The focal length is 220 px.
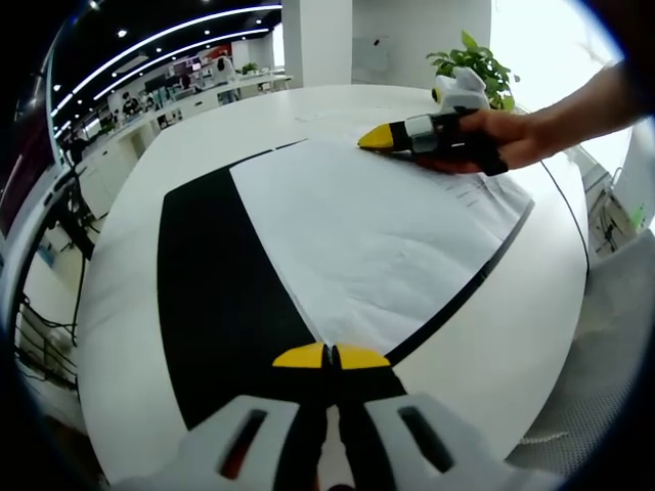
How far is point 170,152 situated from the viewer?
1.246 ft

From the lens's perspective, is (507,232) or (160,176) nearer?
(507,232)

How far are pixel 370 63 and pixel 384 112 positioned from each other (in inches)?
122.72

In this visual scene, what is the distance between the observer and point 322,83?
2256mm

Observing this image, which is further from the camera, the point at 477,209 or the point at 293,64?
the point at 293,64

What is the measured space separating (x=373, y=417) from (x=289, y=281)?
11.6 cm

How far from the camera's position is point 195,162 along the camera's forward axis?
31.3 cm

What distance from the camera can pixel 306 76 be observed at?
207.7cm

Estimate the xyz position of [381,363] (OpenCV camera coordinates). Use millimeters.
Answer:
(23, 54, 86)

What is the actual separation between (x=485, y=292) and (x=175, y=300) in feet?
0.85

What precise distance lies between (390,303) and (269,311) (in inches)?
3.26

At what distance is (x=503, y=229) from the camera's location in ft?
0.58

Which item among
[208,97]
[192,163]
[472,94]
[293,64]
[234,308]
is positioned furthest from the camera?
[293,64]

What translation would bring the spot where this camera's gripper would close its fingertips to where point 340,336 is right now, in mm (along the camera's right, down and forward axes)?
(3, -2, 11)

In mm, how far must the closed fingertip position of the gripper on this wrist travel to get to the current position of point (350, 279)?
52

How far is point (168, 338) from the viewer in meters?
0.12

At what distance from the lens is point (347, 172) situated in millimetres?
244

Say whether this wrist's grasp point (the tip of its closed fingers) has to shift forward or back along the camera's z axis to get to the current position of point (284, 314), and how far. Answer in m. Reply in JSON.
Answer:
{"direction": "forward", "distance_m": 0.022}

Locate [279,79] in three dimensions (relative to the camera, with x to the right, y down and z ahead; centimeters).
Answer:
(-53.9, -178.6, 176.7)

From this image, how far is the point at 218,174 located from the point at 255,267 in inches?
7.48

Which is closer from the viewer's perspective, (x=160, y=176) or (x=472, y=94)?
(x=472, y=94)

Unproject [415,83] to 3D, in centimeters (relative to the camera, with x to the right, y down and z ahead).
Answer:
(111.6, -212.8, 207.6)

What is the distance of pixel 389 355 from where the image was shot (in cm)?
11.9

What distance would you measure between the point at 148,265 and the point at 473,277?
310 millimetres

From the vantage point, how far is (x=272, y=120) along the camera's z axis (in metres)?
0.43

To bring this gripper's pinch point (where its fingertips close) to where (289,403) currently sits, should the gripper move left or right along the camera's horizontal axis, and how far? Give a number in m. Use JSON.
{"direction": "left", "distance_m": 0.017}

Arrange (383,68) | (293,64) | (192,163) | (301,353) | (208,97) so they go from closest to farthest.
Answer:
(301,353)
(192,163)
(208,97)
(293,64)
(383,68)
